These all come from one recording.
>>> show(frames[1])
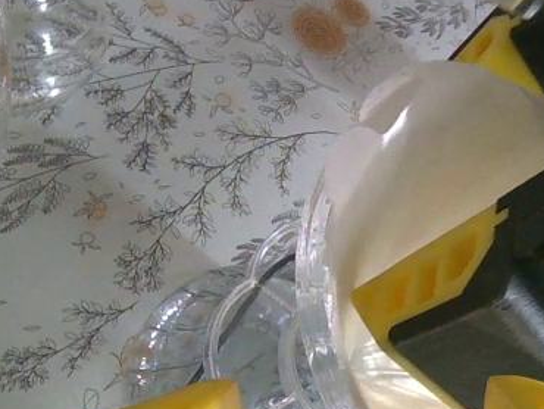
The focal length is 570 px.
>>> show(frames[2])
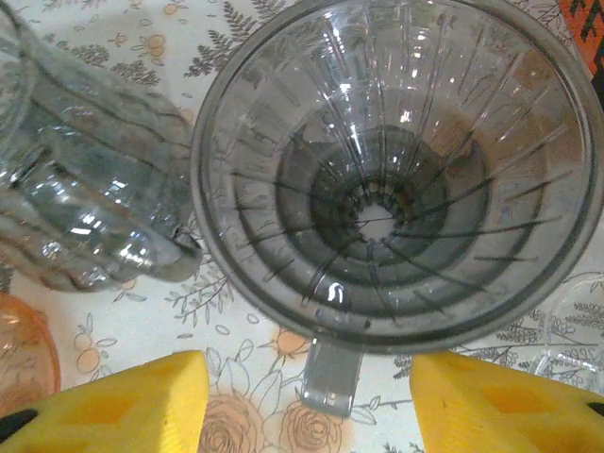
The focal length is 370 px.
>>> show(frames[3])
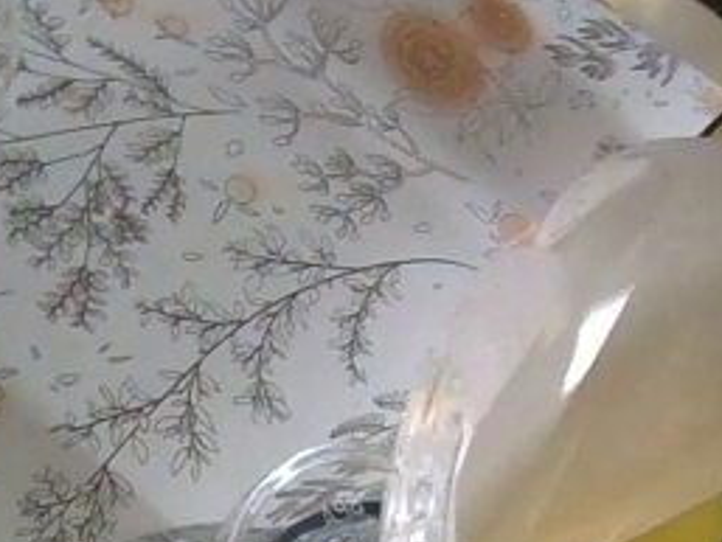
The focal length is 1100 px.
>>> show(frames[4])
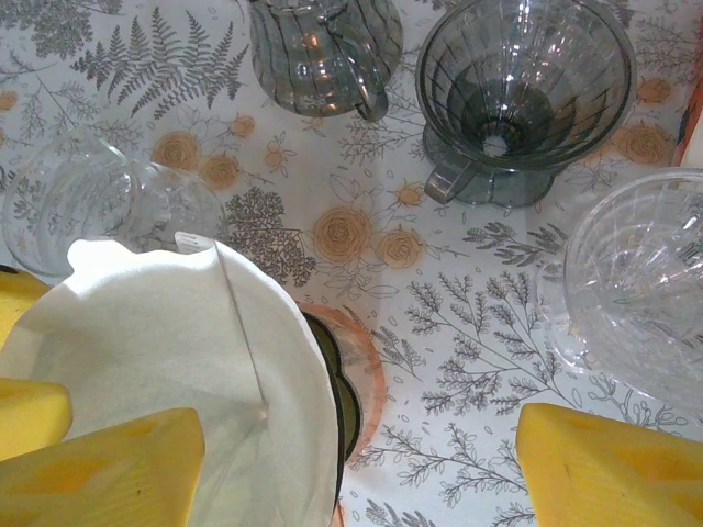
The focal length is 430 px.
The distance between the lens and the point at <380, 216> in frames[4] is 29.5 cm.
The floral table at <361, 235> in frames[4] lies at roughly 29.4 cm from the camera.
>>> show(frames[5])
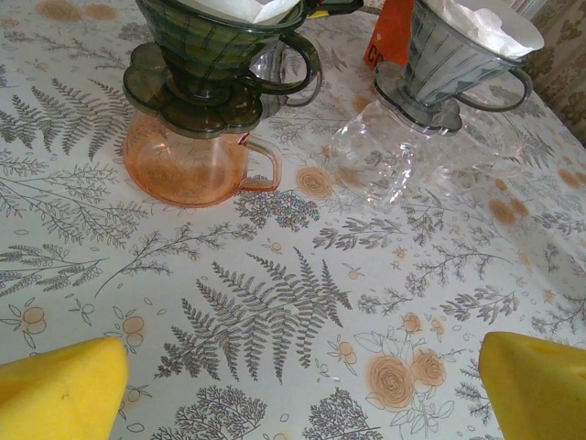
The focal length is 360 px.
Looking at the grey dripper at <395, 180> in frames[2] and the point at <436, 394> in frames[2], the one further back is the grey dripper at <395, 180> in frames[2].
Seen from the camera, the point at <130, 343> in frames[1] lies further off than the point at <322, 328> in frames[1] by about 14.8 cm.
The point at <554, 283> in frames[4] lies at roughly 26.9 cm from the camera.
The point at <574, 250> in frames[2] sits 8.1 cm from the camera.
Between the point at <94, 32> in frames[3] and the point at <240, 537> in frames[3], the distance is 14.8 cm.
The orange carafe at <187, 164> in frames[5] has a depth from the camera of 31.9 cm.
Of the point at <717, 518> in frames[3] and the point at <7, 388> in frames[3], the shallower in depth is the point at <717, 518> in frames[3].
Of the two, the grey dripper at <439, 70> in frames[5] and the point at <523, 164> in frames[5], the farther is the point at <523, 164> in frames[5].
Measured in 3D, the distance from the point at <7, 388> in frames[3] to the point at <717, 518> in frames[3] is 19.5 cm.
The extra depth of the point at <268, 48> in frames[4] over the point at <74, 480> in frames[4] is 19.8 cm.
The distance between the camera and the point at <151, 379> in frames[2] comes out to 7.4 cm.
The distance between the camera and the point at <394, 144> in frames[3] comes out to 35.3 cm.
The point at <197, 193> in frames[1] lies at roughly 30.0 cm from the camera.
